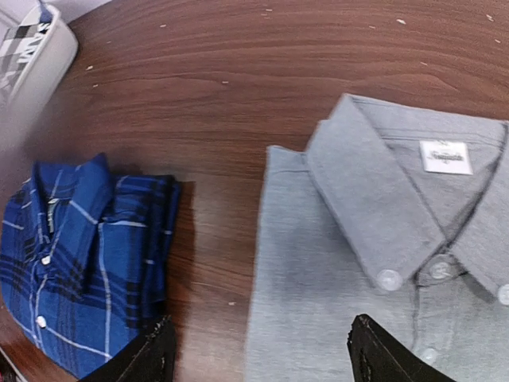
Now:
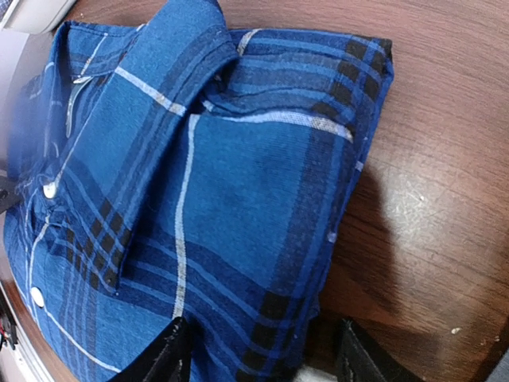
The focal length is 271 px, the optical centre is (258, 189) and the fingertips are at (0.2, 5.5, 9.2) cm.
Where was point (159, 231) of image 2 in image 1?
[96, 269]
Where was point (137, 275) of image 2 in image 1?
[91, 291]
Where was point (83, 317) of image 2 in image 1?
[68, 319]
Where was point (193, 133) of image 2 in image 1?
[101, 229]
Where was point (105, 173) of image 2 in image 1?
[73, 248]
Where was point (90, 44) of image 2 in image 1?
[52, 177]
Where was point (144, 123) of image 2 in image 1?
[84, 227]
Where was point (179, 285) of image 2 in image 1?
[106, 292]
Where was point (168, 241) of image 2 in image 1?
[99, 273]
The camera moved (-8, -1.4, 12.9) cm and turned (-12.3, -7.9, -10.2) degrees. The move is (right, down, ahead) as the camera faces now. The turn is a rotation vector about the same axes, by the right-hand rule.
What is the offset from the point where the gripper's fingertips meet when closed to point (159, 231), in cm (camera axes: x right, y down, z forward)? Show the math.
In image 1: (96, 269)
Lens distortion: too large to triangulate
Depth by eye ~ 8.5 cm
Right of the camera ~ -3.3 cm
Down from the camera ~ 1.4 cm
Offset = (right, down, depth) - fingertips = (-3.3, 1.4, 8.5) - (0.2, 5.5, 9.2) = (-3.5, -4.1, -0.7) cm
Between the fingers? no
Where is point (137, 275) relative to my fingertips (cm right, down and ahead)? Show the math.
In image 1: (91, 291)
Lens distortion: too large to triangulate
Depth by eye ~ 8.9 cm
Right of the camera ~ -4.4 cm
Down from the camera ~ 3.2 cm
Offset = (right, down, depth) - fingertips = (-4.4, 3.2, 8.9) - (0.2, 5.5, 9.2) = (-4.6, -2.3, -0.3) cm
Between the fingers? no
